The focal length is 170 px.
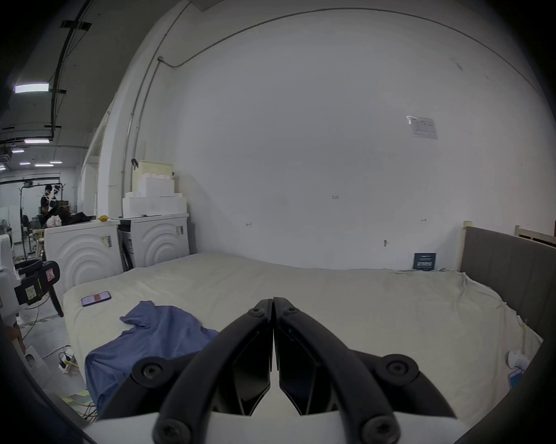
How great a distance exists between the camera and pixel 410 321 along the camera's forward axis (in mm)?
418

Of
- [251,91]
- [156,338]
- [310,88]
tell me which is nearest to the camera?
[156,338]

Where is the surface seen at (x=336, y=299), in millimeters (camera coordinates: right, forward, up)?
(250, 659, -329)

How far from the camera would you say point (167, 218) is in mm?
1224

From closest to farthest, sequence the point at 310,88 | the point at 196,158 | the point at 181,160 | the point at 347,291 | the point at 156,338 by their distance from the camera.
the point at 156,338 < the point at 347,291 < the point at 310,88 < the point at 196,158 < the point at 181,160

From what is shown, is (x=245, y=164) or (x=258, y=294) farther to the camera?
(x=245, y=164)

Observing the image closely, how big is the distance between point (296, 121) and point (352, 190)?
645mm

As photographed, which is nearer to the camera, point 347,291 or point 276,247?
point 347,291

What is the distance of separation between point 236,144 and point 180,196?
70.1 cm

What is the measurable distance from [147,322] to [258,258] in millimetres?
953

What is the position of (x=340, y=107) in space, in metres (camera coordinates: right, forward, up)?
(0.439, 0.990, 0.811)

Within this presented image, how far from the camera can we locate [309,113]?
3.530 feet

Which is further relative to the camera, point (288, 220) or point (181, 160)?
point (181, 160)

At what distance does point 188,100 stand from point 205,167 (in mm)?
1007

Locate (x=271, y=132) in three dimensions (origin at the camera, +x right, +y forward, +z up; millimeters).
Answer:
(-51, 1197, 684)

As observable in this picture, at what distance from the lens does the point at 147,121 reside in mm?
1547

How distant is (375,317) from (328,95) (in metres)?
1.369

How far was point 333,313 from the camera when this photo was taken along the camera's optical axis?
0.557 meters

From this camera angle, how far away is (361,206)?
1016 mm

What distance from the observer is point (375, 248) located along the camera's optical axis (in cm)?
99.5

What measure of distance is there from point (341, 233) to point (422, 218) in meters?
0.572

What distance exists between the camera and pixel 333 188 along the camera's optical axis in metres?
1.074

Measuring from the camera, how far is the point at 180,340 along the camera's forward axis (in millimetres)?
372
